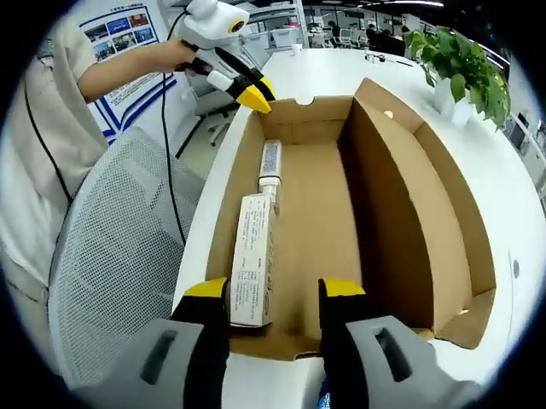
**For this image, determine the depth of point (175, 154). (Unit: m) Round it. Answer in a sentence.**
From where the picture was taken, point (175, 154) is about 1.70 metres away.

**How far back from the lens is point (305, 214), in m? Round it. Answer in a sentence.**
From the lens, point (305, 214) is about 0.22 metres away.

**Between point (188, 146) and point (305, 214), what's the distance, in m? Round it. Answer in a sentence.**
The distance of point (188, 146) from point (305, 214) is about 2.03 metres.

**Compared to point (423, 192), how much farther from the lens is point (281, 218), in m? Round it. Answer in a sentence.**
The distance from the camera to point (281, 218) minus the distance to point (423, 192) comes out to 0.10 metres.

